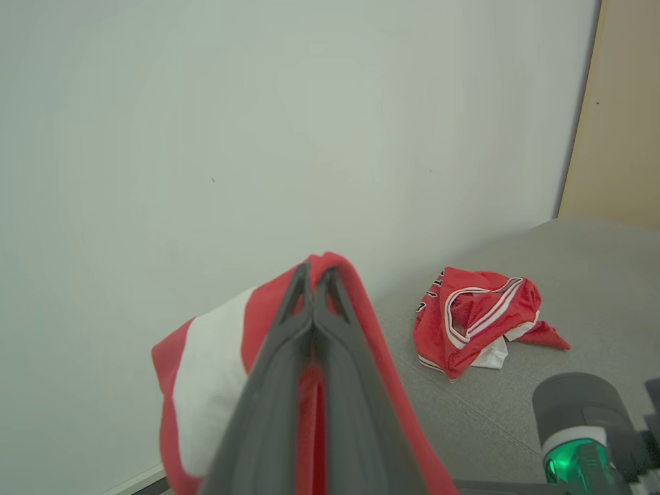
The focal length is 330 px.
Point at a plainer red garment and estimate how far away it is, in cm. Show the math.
Position in the image: (478, 306)
Edges: (413, 334), (540, 299)
Size in pixels = √((540 − 413)² + (334 − 299)²) = 132 px
Actual size ≈ 20.0 cm
Depth = focal length × actual size ÷ size in pixels = 330 × 20.0 ÷ 132 = 50.0 cm
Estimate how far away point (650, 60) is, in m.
0.911
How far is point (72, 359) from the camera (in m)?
0.486
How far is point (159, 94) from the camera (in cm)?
45.3
